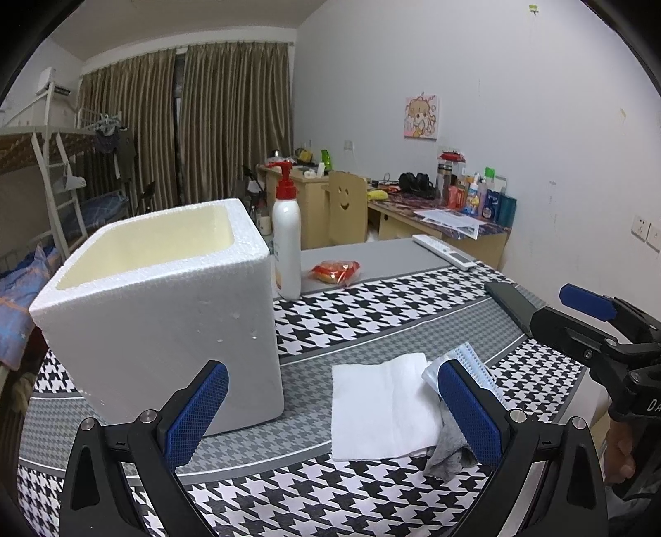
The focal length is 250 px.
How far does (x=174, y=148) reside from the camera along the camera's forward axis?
8.861 feet

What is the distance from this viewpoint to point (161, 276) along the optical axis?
0.108 meters

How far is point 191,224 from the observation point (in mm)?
240

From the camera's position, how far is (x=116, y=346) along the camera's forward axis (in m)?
0.108

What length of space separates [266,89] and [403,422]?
13.318 ft

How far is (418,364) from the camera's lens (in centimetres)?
25.3

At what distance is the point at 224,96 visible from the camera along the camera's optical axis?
2565 mm

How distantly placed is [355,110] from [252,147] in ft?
6.373

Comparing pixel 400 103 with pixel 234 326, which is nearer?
pixel 234 326

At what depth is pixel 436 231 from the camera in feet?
2.530

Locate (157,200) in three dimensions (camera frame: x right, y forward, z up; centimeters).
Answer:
(-248.0, 283.7, 124.0)

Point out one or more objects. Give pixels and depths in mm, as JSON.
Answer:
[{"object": "foam box", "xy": [165, 306], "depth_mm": 115}]

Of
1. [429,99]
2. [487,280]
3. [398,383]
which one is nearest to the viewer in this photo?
[398,383]

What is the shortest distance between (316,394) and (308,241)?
5.783 ft

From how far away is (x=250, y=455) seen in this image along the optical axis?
6.91 inches

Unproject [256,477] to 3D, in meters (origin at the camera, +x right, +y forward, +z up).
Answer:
(-0.061, 0.157, -0.154)

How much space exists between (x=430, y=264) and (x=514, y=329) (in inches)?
9.41

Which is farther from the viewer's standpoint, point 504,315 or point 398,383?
point 504,315
